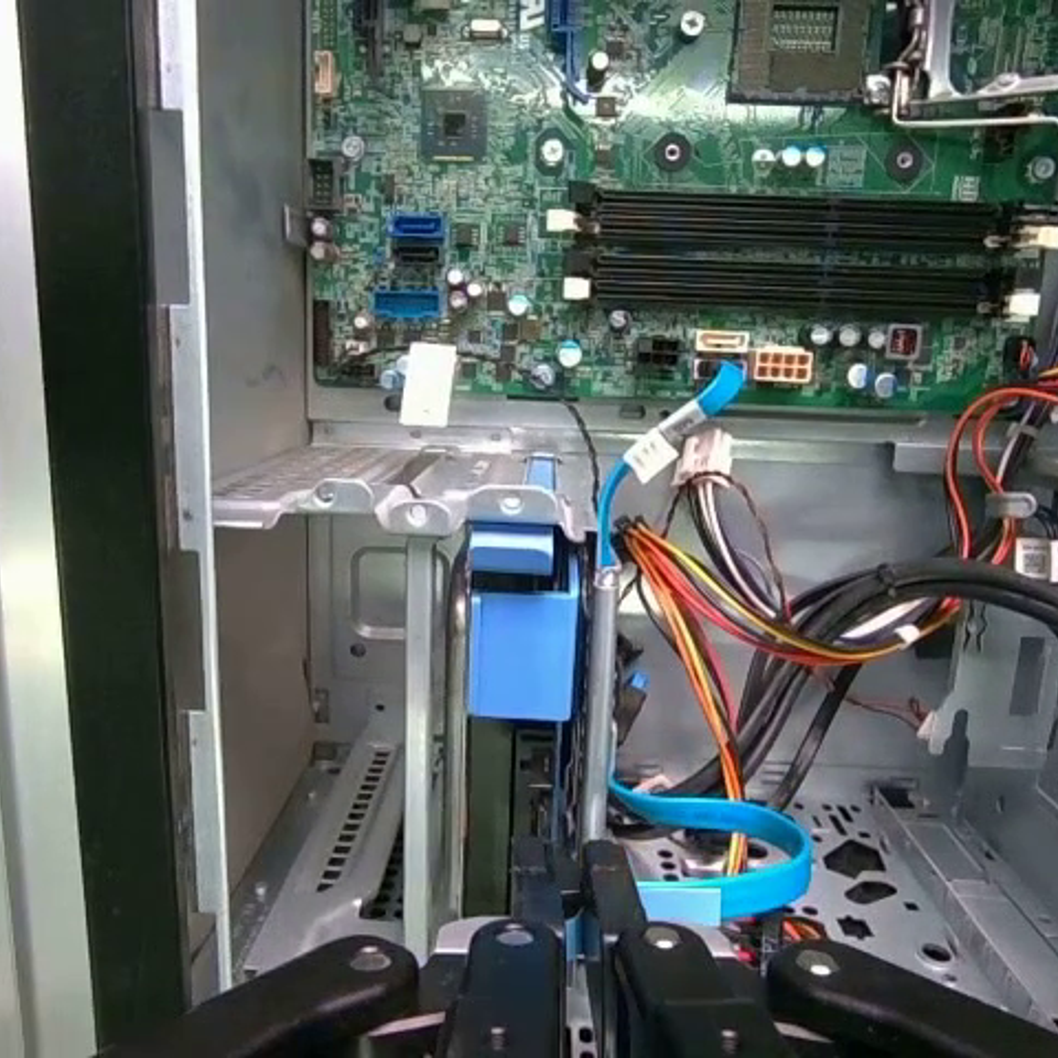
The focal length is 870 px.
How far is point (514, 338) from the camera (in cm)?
30.0
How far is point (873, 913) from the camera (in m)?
0.272
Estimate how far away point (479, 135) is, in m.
0.288
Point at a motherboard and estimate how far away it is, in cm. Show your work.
Position in the image: (600, 197)
Edges: (307, 198), (1056, 207)
Apparent size = √((1056 - 307)² + (207 - 198)²) = 749 px
True size ≈ 24.2 cm
Distance = focal length × true size / apparent size = 870 × 24.2 / 749 = 28.1 cm
